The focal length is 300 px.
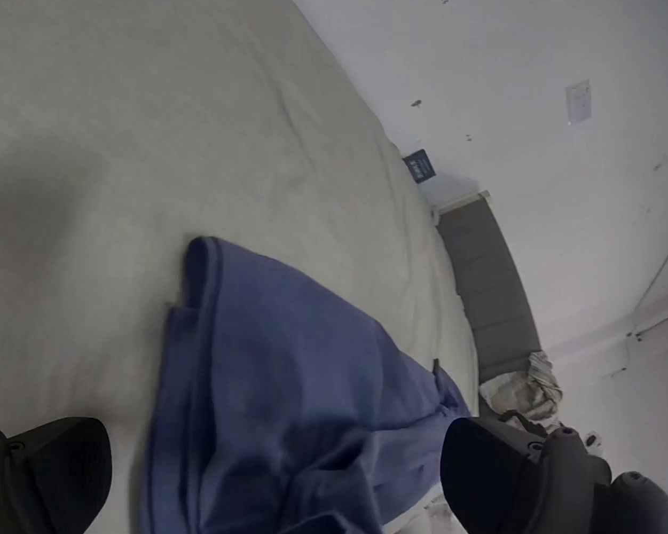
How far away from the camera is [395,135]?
47.63 inches

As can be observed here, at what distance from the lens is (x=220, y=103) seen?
7.02 inches

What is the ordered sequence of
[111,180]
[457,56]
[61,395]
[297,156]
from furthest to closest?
[457,56]
[297,156]
[111,180]
[61,395]

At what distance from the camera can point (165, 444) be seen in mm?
84

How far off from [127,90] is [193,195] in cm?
6.7

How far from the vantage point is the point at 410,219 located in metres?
0.737

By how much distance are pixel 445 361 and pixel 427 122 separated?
0.961m

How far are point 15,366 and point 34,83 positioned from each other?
0.368 feet

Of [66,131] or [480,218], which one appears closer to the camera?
[66,131]

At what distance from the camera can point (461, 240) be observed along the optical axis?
1343mm

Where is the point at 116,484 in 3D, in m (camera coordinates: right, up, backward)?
(-0.067, -0.073, -0.064)

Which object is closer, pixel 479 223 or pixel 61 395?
pixel 61 395

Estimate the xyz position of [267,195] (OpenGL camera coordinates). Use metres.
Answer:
(-0.044, 0.049, -0.198)

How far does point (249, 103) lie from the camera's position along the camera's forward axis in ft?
0.697

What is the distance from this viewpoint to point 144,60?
4.90 inches

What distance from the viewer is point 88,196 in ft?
0.280

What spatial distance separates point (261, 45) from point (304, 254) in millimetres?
253

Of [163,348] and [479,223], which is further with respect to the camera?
[479,223]

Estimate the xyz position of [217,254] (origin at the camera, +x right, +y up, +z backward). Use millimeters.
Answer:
(-50, 5, -124)

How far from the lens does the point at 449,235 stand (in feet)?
4.555

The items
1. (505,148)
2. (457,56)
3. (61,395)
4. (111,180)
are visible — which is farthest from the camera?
(505,148)

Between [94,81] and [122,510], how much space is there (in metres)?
0.179

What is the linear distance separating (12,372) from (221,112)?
0.188 meters
